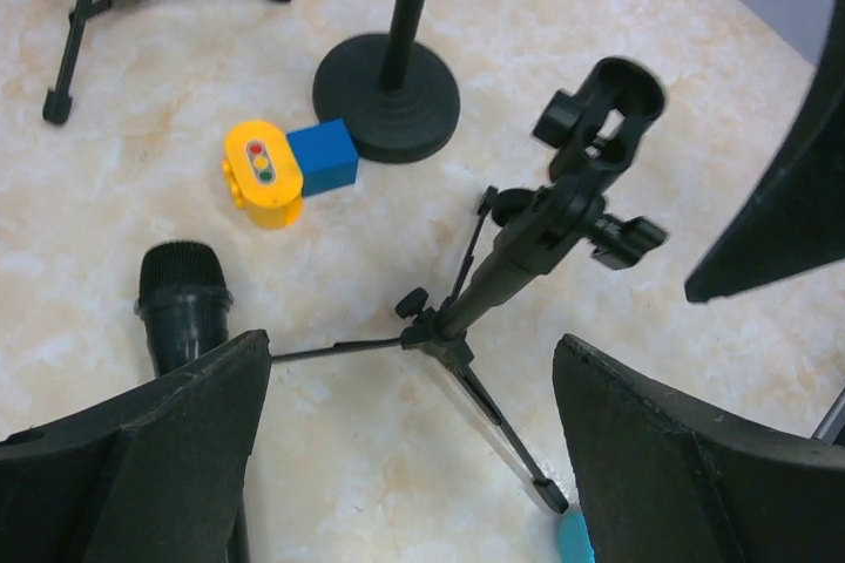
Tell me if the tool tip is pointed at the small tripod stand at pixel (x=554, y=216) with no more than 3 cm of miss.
no
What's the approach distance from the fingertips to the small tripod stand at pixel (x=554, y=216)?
3.1 cm
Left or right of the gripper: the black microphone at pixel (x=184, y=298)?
left
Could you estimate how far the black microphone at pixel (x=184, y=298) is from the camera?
26.1 cm
